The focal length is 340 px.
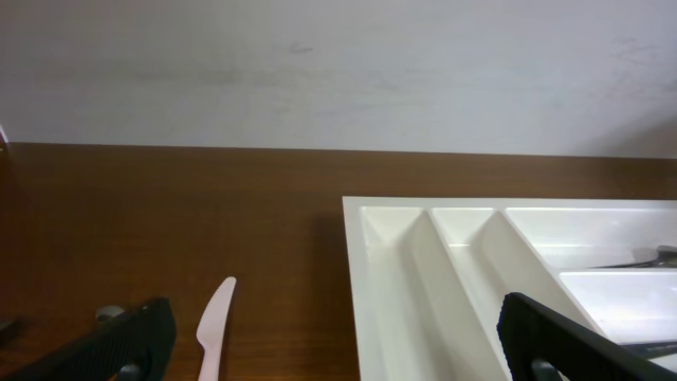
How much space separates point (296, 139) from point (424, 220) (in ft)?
1.025

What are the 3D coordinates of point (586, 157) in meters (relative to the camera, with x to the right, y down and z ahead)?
(0.465, -0.065, 0.642)

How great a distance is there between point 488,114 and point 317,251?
415 millimetres

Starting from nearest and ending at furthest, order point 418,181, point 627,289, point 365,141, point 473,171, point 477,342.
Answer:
point 477,342
point 627,289
point 418,181
point 473,171
point 365,141

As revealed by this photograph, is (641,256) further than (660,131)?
No

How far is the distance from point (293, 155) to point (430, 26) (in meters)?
0.298

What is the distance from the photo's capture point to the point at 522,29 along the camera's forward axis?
1.771 feet

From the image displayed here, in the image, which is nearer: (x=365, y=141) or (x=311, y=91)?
(x=311, y=91)

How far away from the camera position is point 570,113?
60.7 centimetres

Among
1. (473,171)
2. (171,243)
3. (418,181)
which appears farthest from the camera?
(473,171)

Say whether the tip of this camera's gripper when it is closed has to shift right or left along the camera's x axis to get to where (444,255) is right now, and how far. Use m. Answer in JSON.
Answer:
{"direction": "right", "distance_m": 0.098}

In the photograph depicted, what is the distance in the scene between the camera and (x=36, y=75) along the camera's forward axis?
0.534m

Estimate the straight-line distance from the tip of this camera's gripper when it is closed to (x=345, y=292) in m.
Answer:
0.237

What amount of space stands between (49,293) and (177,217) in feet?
0.461

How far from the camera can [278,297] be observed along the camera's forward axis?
315 mm

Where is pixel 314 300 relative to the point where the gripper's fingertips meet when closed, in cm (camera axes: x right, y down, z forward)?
(-2.2, 6.6, 21.9)

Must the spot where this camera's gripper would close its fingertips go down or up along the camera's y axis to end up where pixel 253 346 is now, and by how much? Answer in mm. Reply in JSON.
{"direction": "down", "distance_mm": 89}

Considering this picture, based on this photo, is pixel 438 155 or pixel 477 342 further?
pixel 438 155

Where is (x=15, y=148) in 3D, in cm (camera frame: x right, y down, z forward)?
(-53.6, -7.0, 56.1)

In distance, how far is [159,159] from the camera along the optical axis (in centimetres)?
55.1

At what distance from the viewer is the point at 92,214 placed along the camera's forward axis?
41.2 cm

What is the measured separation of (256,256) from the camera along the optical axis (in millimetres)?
361

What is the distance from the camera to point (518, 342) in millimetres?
86

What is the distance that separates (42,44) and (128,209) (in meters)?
0.320

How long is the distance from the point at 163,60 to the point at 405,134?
41.5 cm

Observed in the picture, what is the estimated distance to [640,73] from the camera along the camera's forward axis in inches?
22.84

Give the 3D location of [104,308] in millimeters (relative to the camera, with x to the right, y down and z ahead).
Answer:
(-199, 99, 287)
